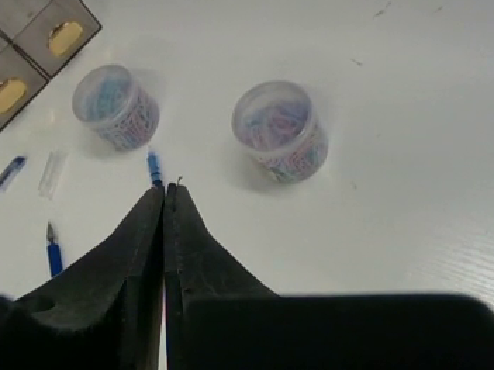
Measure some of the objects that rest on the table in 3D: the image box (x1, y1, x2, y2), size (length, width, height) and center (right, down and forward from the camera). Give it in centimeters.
1. clear plastic cup: [232, 82, 328, 183]; [6.1, 5.5, 5.2]; [2.6, -3.6, 41.1] cm
2. clear plastic cup: [72, 65, 159, 151]; [6.2, 5.6, 4.8]; [-11.0, -6.4, 47.4] cm

